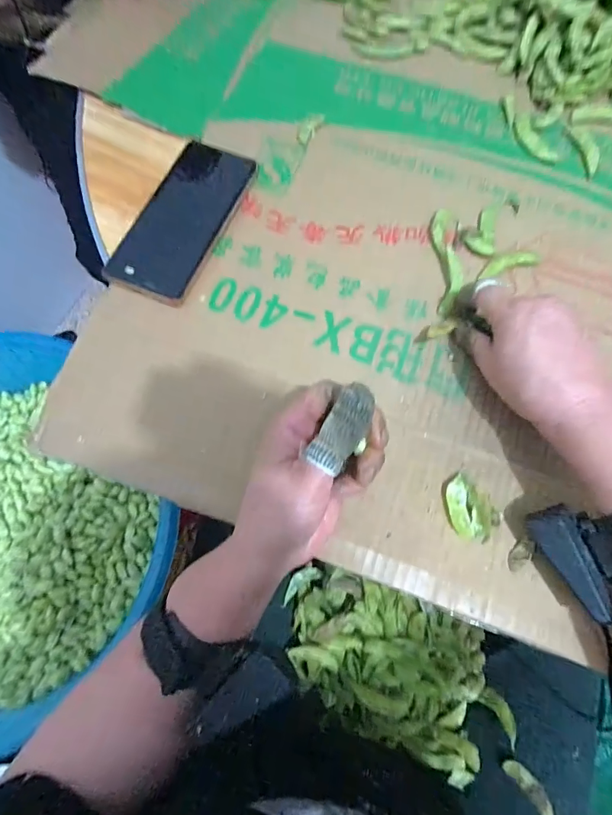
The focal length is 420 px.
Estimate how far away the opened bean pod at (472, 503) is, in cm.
30.8
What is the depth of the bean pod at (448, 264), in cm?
37.2
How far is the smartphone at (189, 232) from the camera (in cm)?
38.2
